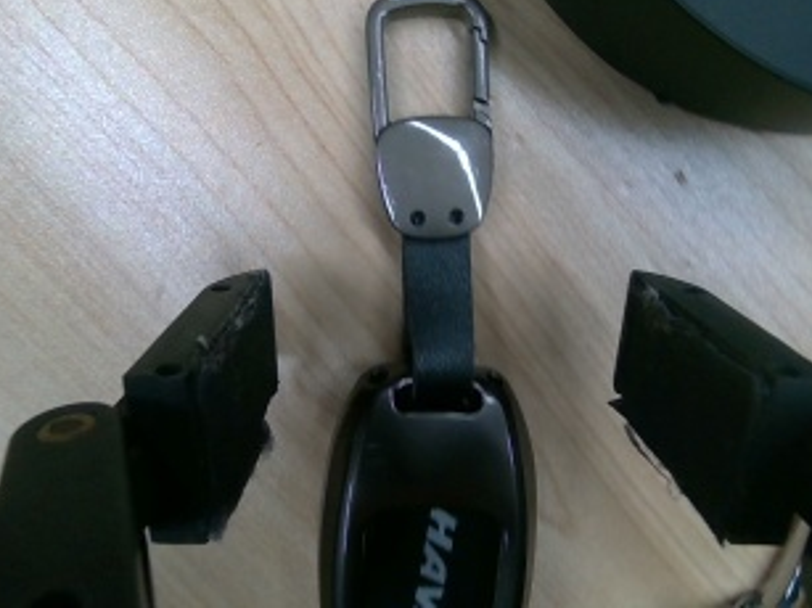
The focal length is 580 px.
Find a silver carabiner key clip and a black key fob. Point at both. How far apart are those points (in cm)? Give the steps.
Silver carabiner key clip: pixel (432, 149), depth ≈ 9.9 cm
Black key fob: pixel (427, 535), depth ≈ 9.0 cm
Difference across the image ≈ 6.3 cm
Depth difference = 9.9 - 9.0 = 0.9 cm
Total distance = sqrt(difference across the image^2 + depth difference^2) = sqrt(6.3^2 + 0.9^2) = 6.4 cm
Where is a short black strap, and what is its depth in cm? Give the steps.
Position in the image: (435, 257)
Edges: (435, 243), (442, 406)
Size in pixels = sqrt((442 - 435)^2 + (406 - 243)^2) = 163 px
True size ≈ 2.6 cm
Depth = focal length * true size / size in pixels = 580 * 2.6 / 163 = 9.3 cm
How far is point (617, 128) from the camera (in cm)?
10.8
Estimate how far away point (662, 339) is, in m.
0.080
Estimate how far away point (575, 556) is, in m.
0.127
